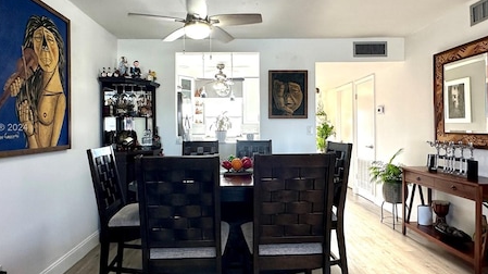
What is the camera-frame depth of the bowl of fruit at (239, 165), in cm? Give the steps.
Edge pixels: (221, 164), (252, 166)
Real size across the line of sight ≈ 26.3 cm
Size in the image = √((252 − 221)² + (166 − 164)²) = 31 px
Focal length ≈ 280 px
Depth = focal length × real size / size in the image = 280 × 26.3 / 31 = 237.5 cm
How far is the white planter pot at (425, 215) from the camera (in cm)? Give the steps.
Edge pixels: (424, 204), (424, 226)
Real size across the line of sight ≈ 25.1 cm
Size in the image = 226 − 204 = 22 px
Depth = focal length × real size / size in the image = 280 × 25.1 / 22 = 319.5 cm
